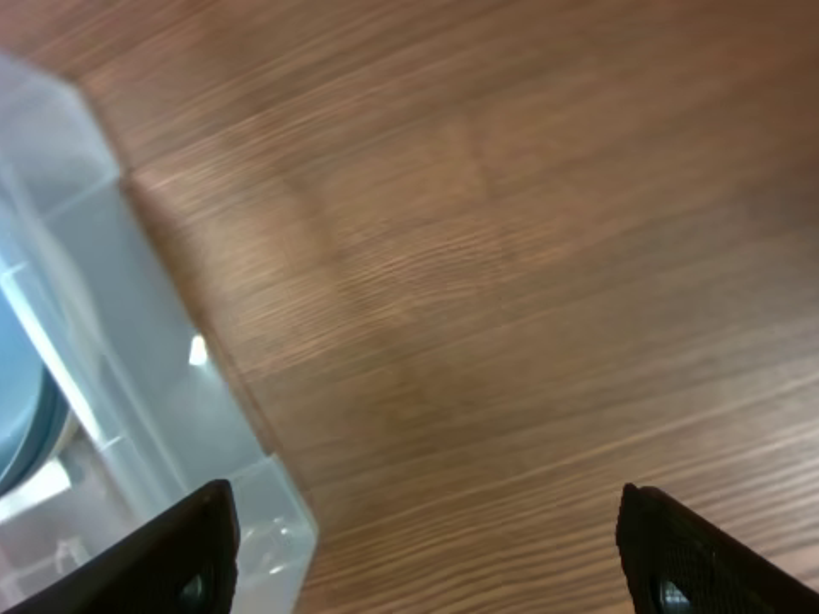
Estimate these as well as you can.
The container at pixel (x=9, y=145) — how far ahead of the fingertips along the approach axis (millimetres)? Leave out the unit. 189
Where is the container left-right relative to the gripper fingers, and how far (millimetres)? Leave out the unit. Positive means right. -202
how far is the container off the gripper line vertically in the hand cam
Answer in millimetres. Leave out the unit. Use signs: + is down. -33
